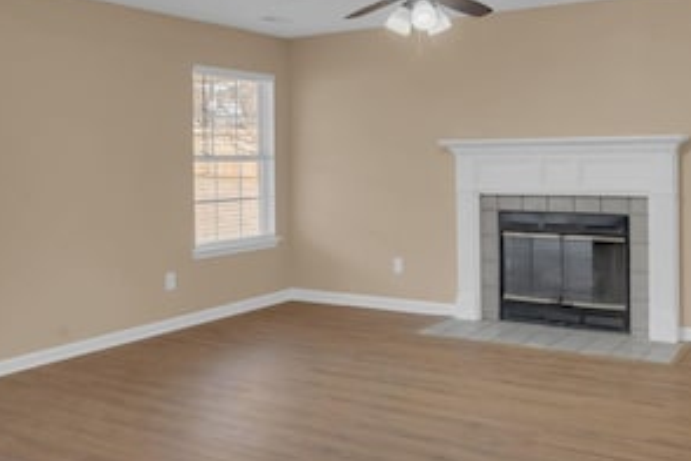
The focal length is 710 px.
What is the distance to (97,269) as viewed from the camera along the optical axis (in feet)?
17.9

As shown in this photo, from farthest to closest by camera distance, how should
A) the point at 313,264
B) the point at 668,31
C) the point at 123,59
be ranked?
the point at 313,264 → the point at 123,59 → the point at 668,31

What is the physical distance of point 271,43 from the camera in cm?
655

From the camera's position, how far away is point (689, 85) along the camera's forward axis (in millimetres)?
4585

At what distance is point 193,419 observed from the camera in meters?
3.96

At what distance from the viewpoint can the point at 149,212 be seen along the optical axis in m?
5.76

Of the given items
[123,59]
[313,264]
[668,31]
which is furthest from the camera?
[313,264]

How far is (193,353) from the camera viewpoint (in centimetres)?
524

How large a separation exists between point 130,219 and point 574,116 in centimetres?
339

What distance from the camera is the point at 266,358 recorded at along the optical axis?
5.01 metres

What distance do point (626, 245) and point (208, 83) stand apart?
12.0 ft

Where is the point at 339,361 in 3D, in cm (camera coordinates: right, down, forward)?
(-1, 83, 486)

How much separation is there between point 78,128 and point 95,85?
33cm

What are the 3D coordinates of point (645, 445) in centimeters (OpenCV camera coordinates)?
(138, 98, 323)

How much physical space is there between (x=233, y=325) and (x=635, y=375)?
317cm

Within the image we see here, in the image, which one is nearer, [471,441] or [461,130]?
[471,441]

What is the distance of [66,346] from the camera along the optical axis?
530 centimetres

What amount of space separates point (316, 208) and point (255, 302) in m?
0.97

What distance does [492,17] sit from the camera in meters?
5.41

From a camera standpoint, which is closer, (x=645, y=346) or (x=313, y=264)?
(x=645, y=346)

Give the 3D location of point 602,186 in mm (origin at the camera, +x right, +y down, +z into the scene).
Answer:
(1878, -314, 4986)

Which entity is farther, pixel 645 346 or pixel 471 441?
pixel 645 346

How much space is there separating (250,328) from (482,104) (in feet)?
8.32
